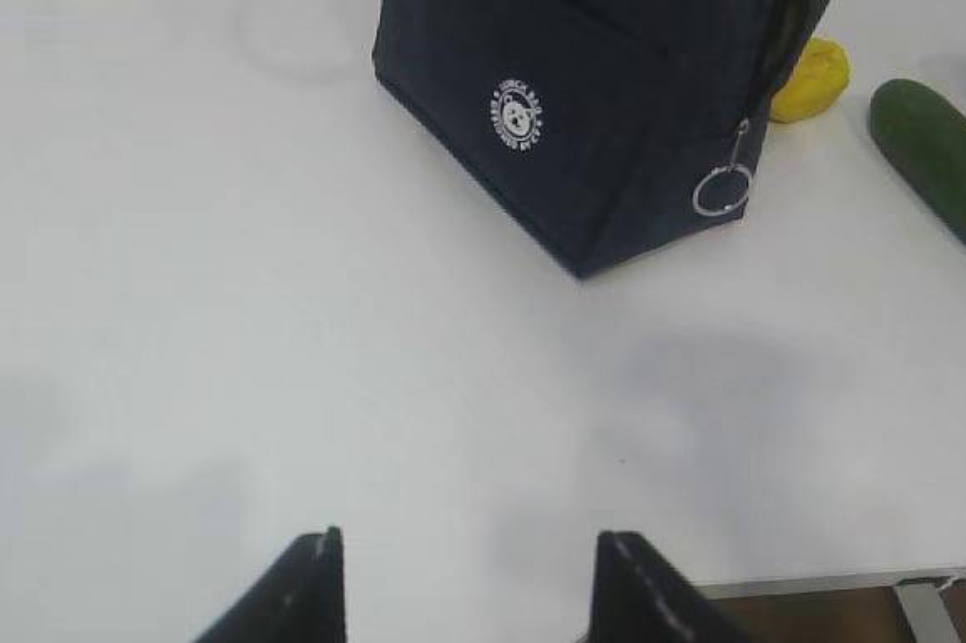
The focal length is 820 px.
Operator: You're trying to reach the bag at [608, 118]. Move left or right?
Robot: I'd say right.
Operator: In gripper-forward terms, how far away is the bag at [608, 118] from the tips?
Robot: Close to 10.7 in.
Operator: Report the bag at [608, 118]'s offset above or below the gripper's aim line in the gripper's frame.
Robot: For the arm to point straight at the bag at [608, 118], its up/down shift in the gripper frame is 1.9 in up.
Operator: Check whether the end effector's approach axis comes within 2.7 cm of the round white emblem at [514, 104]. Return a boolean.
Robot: False
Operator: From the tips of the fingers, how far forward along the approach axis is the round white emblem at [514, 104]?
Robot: Something like 12.3 in.
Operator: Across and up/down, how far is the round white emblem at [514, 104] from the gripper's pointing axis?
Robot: It's 1.0 in to the right and 2.0 in up.
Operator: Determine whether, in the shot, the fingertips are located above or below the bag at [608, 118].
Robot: In the shot, the fingertips are below the bag at [608, 118].
